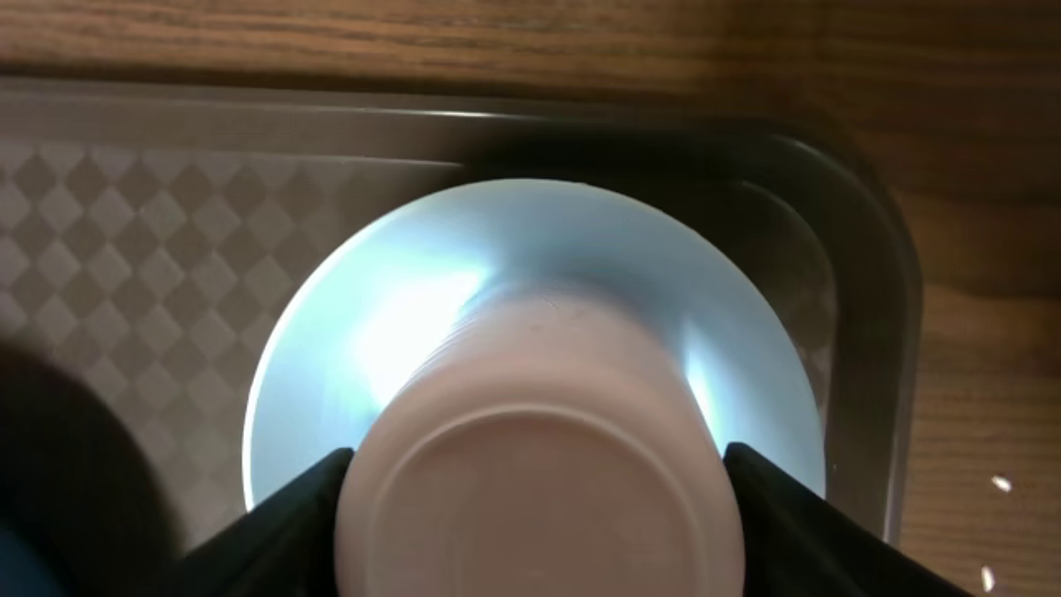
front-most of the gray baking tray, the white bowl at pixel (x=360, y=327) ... The white bowl
